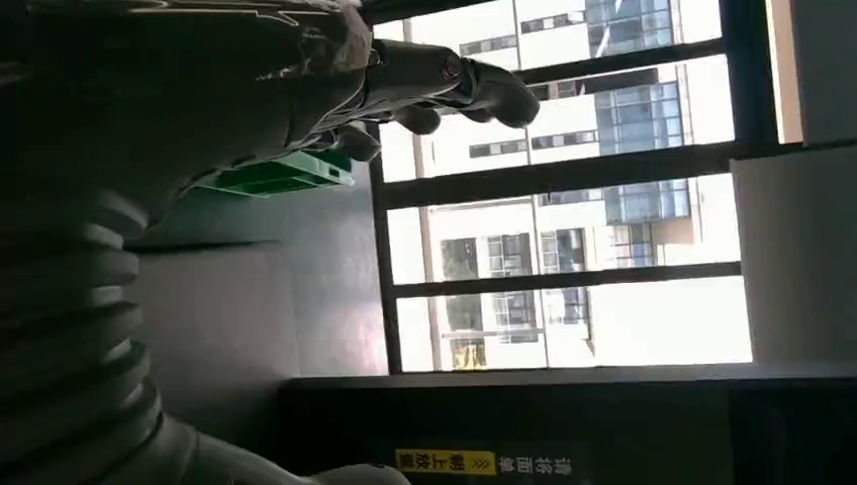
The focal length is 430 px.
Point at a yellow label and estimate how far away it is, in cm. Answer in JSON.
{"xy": [445, 463], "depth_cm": 39.4}
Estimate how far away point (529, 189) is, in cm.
222.2
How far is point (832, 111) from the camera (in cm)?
175.8
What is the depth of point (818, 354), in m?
1.717
